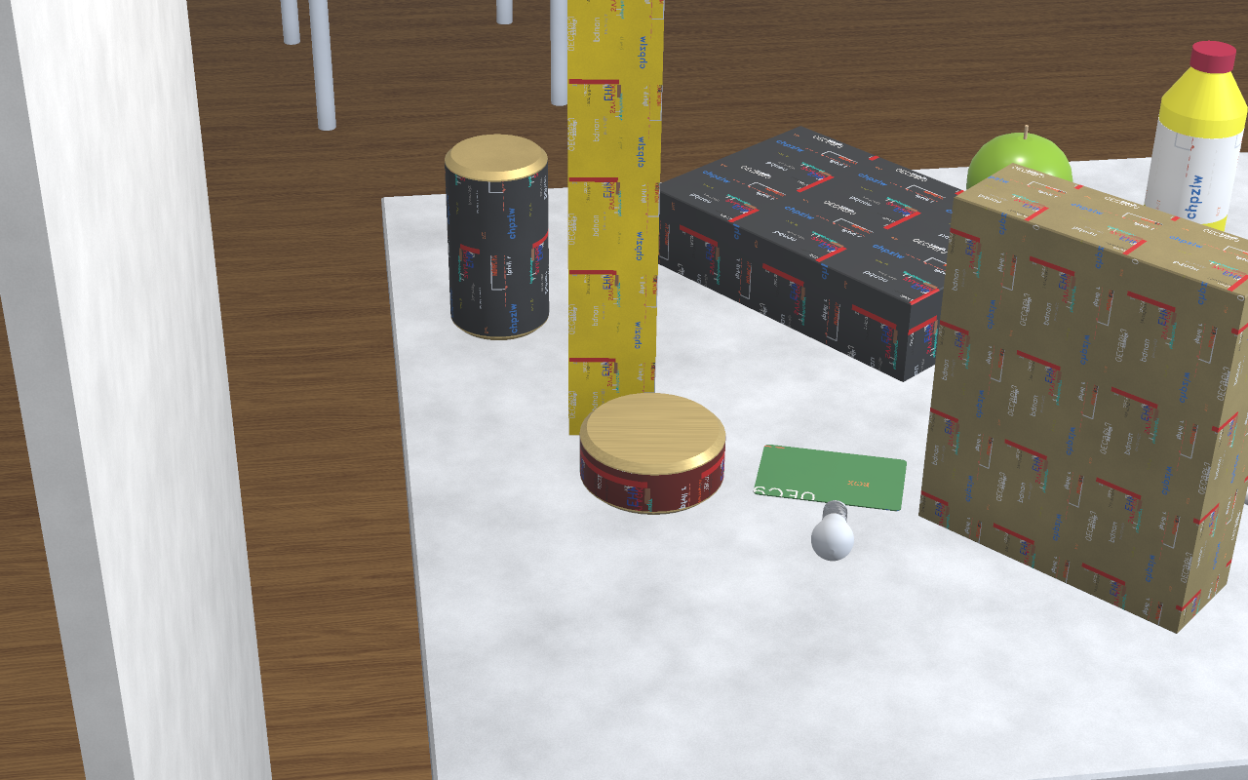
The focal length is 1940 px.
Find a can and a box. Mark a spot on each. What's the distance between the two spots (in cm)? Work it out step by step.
Can: at (497, 236), depth ≈ 123.5 cm
Box: at (818, 244), depth ≈ 127.7 cm
Offset in the image plane ≈ 20.9 cm
Depth offset = 127.7 − 123.5 = 4.2 cm
Total distance = √(offset in the image plane² + depth offset²) = √(20.9² + 4.2²) = 21.3 cm
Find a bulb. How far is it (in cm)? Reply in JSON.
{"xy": [833, 532], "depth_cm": 106.1}
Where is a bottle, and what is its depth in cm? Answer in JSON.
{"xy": [1198, 139], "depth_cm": 137.3}
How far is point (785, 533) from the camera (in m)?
1.096
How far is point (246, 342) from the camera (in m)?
2.478
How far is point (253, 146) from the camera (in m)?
2.993
